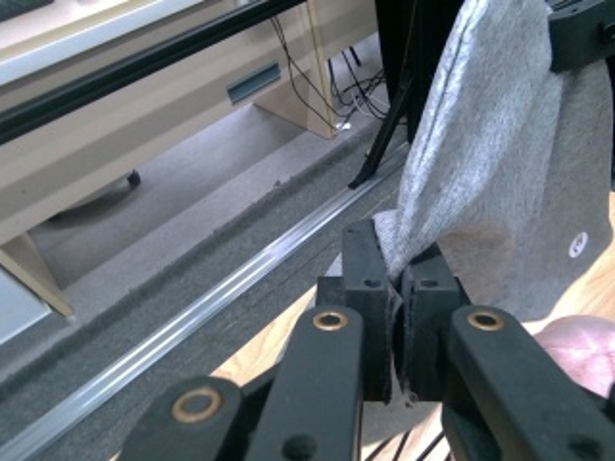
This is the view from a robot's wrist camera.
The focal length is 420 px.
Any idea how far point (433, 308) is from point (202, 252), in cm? 142.2 cm
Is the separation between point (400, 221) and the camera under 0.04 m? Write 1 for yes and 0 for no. 0
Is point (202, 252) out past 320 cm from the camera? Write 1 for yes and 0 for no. 0
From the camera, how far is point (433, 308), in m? 0.079 m
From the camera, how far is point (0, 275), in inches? 46.3 in
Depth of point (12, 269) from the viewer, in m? 1.205 m
